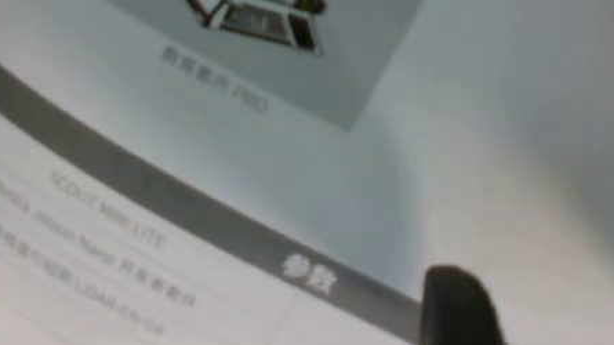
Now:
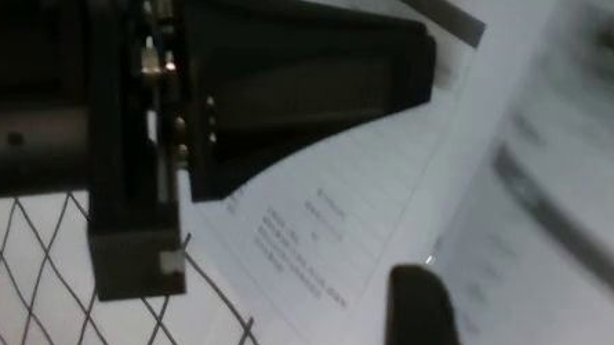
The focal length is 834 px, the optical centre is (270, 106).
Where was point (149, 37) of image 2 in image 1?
out of view
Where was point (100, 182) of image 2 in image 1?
moved
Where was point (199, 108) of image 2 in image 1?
out of view
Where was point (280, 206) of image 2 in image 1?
out of view
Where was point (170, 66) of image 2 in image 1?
out of view
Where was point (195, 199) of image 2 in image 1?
out of view
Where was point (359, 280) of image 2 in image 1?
out of view
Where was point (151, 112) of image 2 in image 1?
out of view
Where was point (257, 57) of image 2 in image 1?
out of view
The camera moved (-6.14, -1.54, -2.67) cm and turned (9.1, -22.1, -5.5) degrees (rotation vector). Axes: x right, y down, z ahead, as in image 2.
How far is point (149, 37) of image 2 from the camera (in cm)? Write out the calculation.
In image 1: out of view, so can't triangulate
Estimated depth ≈ 21.8 cm
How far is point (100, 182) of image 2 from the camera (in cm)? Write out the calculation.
In image 1: it moved, so can't triangulate
Estimated depth ≈ 18.4 cm
